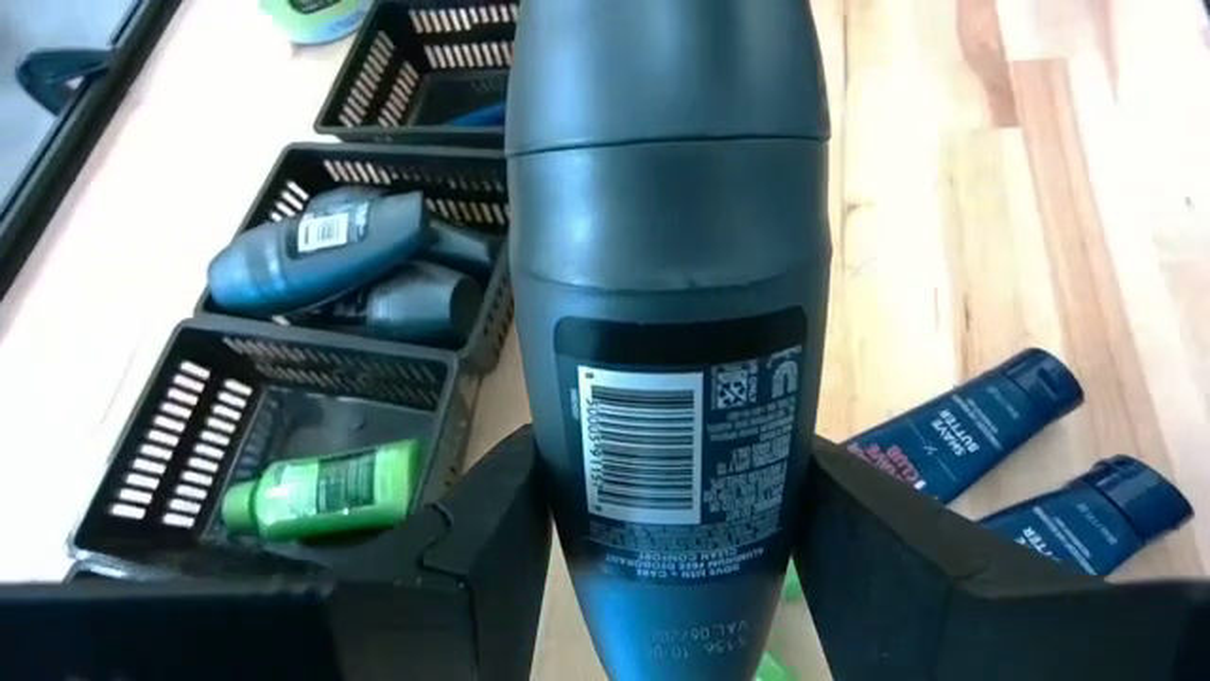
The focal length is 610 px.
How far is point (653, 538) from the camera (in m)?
0.080
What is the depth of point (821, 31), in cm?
39.0
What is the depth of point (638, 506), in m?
0.079
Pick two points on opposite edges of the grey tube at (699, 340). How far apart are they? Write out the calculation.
Actual size ~ 3.9 cm
Edges: (520, 340), (823, 340)
Apparent size = 823 - 520 = 303 px
